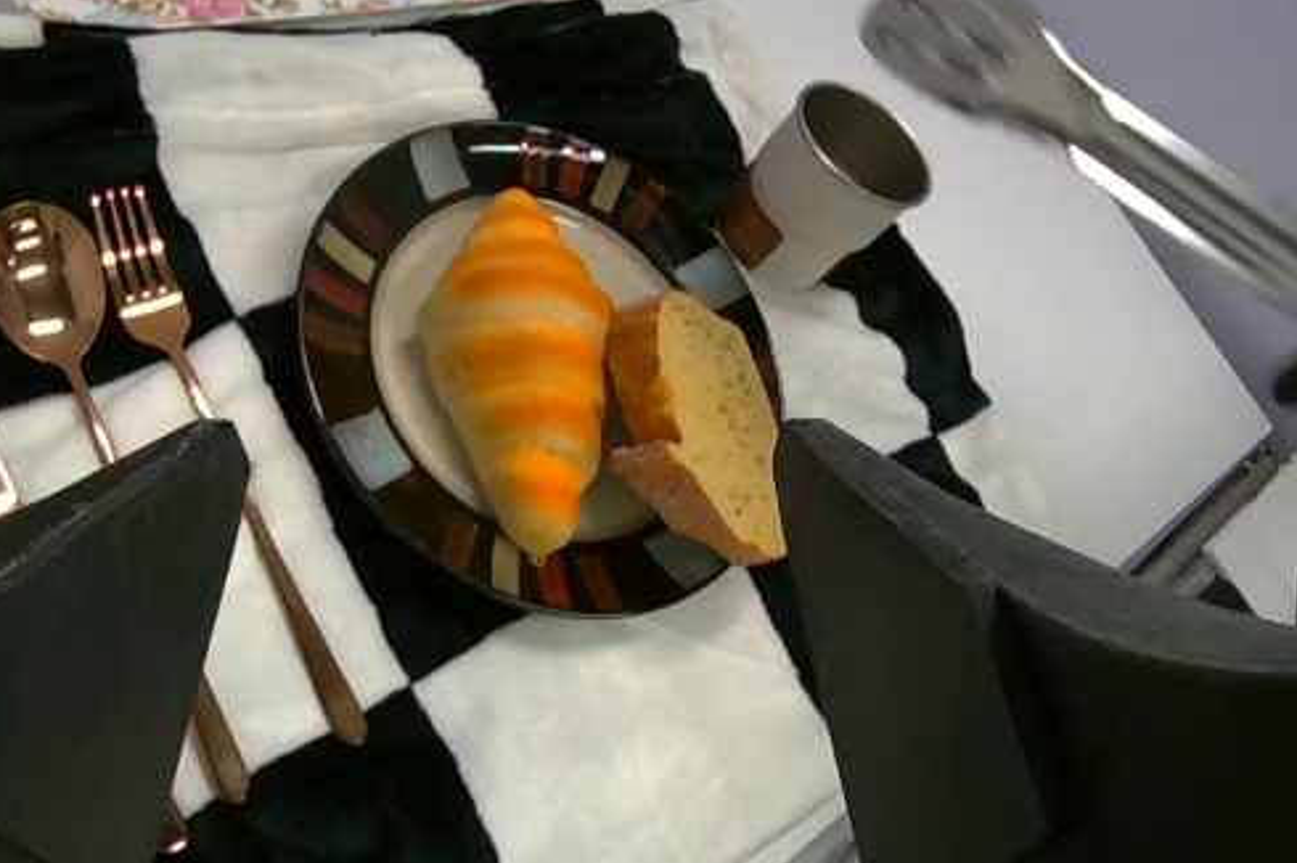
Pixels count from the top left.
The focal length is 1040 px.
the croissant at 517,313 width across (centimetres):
7
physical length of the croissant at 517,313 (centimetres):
11
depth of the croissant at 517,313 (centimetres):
39
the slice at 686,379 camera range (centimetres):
39
